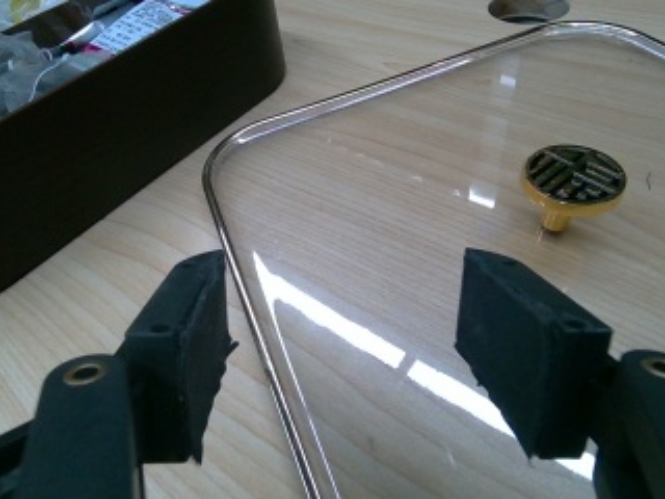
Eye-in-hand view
the surface at (15, 75) to the surface at (335, 225) straight line: 16.5 cm
depth of the surface at (156, 448): 6.9 cm
viewer distance to the surface at (335, 225): 19.8 cm
range the surface at (541, 375) to the surface at (333, 117): 20.2 cm
lens-to-surface at (346, 300) distance: 17.3 cm
the surface at (156, 448) ↔ the surface at (346, 300) distance: 11.0 cm
